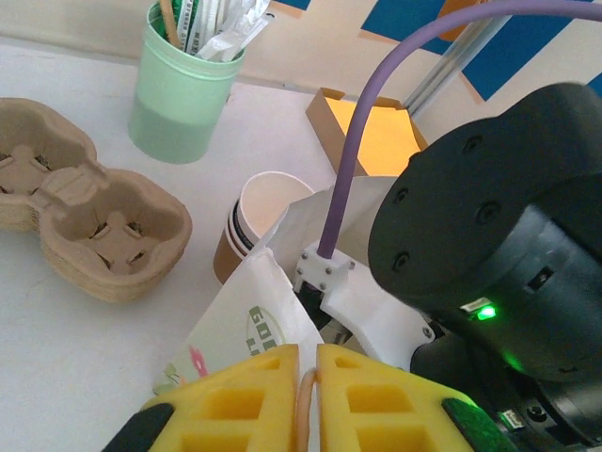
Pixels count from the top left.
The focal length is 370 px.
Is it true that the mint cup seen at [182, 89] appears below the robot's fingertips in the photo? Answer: No
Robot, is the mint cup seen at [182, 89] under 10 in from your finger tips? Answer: No
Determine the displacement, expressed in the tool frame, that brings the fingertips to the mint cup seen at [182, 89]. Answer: 5.1 in to the left, 1.3 in up, 13.4 in forward
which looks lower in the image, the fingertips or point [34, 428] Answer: Point [34, 428]
